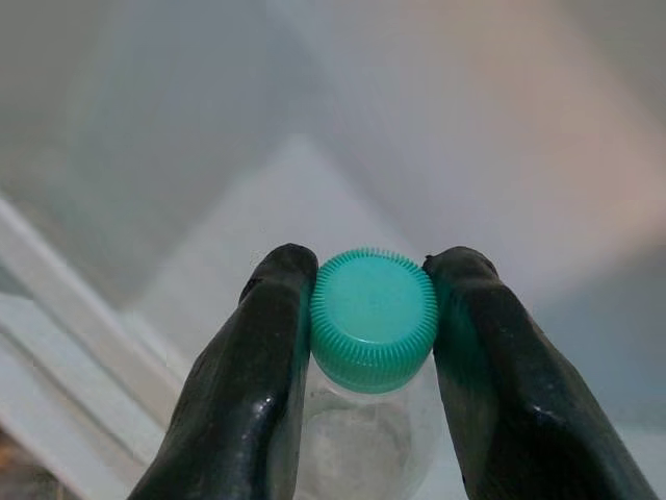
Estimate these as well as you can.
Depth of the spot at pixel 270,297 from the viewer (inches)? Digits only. 2.9
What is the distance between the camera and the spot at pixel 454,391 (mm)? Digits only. 81
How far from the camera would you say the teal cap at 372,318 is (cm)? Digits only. 8.5
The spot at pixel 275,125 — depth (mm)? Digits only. 199
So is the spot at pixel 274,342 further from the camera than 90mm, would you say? no
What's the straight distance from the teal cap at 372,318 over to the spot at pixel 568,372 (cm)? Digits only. 3.6
